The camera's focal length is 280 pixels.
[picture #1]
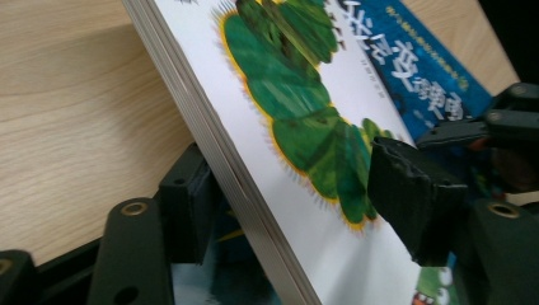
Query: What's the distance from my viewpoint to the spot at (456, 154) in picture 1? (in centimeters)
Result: 21.3 cm
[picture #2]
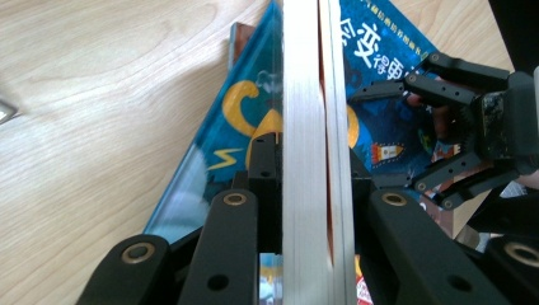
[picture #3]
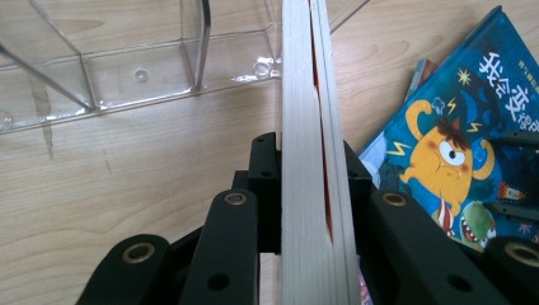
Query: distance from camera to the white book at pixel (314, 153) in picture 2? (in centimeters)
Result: 7.8 cm
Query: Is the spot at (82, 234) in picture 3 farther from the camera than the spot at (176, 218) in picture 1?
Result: yes
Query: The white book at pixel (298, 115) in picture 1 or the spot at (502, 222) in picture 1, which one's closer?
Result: the spot at (502, 222) in picture 1
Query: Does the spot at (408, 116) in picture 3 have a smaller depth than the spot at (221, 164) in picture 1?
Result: no
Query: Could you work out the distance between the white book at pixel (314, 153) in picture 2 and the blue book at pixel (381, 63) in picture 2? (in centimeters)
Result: 22.1 cm
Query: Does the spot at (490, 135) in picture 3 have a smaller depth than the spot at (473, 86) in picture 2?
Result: no
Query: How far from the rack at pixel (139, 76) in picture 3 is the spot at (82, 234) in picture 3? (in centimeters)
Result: 13.0 cm
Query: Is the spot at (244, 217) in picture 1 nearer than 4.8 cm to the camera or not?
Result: no
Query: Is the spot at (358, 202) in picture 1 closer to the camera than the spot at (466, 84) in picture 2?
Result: yes
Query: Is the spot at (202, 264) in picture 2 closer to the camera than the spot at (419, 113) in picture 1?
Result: yes
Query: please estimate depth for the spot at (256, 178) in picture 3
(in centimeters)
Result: 8.3 cm
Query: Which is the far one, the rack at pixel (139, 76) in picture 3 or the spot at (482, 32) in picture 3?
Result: the spot at (482, 32) in picture 3
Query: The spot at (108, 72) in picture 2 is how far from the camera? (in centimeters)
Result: 19.1 cm
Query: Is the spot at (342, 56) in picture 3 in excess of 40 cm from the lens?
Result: no
